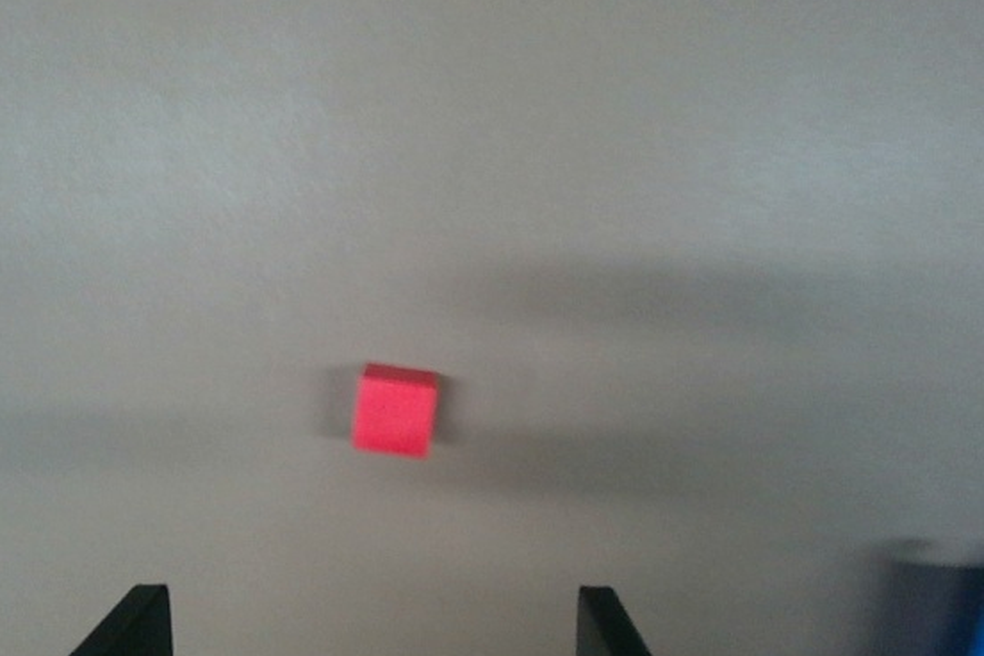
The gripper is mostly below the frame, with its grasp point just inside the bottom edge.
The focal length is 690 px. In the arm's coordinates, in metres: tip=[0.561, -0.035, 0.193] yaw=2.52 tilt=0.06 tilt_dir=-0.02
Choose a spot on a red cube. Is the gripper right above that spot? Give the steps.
Red cube: pixel (394, 410)
Where the gripper would land: (414, 454)
Error right in the image ~ -0.007 m
Error up in the image ~ 0.026 m
Image right, in the arm's axes = (cos(yaw), sin(yaw)) = (cos(2.52), sin(2.52)) = (-0.813, 0.582)
Image up, in the arm's axes = (-sin(yaw), cos(yaw)) = (-0.582, -0.813)
Move = error right * image right + error up * image up = -0.007 * (-0.813, 0.582) + 0.026 * (-0.582, -0.813) = (-0.009, -0.025) m
Goal = tip + move = (0.561, -0.035) + (-0.009, -0.025) = (0.552, -0.060) m
Distance to move = sqrt((-0.009)**2 + (-0.025)**2) = 0.027 m
Lined up (within 0.02 m)? 0.027 >= 0.02, so no
